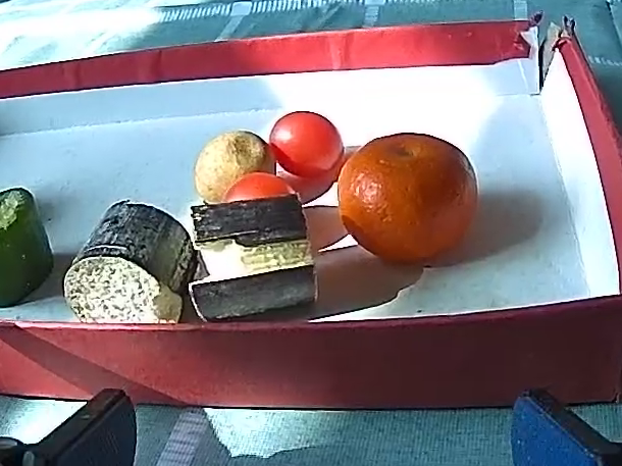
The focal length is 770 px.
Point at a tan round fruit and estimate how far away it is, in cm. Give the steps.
Location: (232, 165)
Endpoints: (193, 186), (267, 141)
Apparent size = sqrt((267 - 193)^2 + (186 - 141)^2) = 87 px
Physical size ≈ 3.1 cm
Depth = focal length * physical size / apparent size = 770 * 3.1 / 87 = 27.4 cm
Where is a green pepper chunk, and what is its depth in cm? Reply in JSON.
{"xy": [3, 245], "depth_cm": 23.6}
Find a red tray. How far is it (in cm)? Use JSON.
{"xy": [229, 356], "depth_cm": 18.2}
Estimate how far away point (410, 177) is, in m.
0.23
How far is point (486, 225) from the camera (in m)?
0.25
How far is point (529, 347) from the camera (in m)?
0.17
